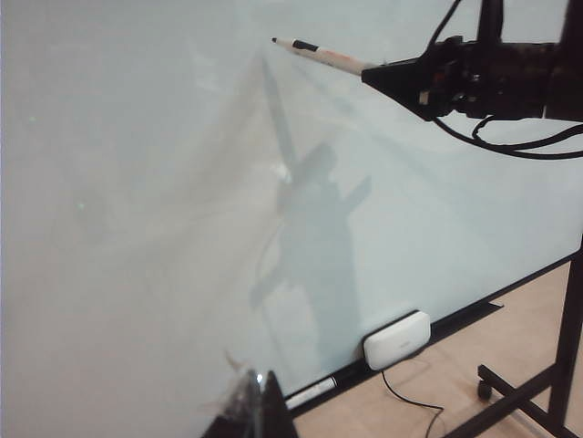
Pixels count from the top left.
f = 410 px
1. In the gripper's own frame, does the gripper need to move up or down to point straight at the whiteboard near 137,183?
down
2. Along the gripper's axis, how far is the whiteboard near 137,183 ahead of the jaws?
around 35.3 centimetres
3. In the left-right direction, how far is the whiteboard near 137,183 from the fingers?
left by 17.3 centimetres
